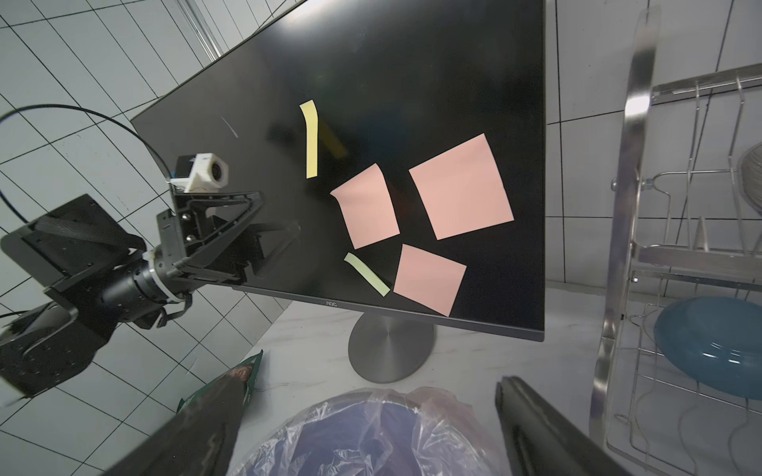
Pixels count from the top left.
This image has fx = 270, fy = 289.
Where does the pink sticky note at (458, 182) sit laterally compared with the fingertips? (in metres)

It's 0.084 m to the right.

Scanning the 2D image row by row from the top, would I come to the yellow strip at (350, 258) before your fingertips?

Yes.

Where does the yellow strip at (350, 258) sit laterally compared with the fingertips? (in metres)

It's 0.032 m to the left.

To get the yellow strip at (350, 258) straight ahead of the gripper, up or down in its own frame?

The gripper should go down.

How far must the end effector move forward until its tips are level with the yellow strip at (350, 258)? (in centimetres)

26.8 cm from the fingertips.

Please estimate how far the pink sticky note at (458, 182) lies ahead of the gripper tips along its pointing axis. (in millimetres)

193 mm along the approach axis.

